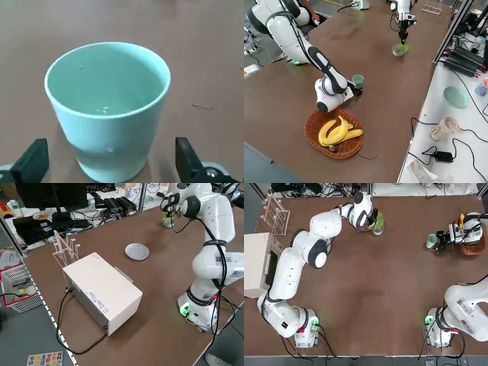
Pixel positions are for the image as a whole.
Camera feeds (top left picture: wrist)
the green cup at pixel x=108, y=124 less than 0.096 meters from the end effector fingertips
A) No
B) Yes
B) Yes
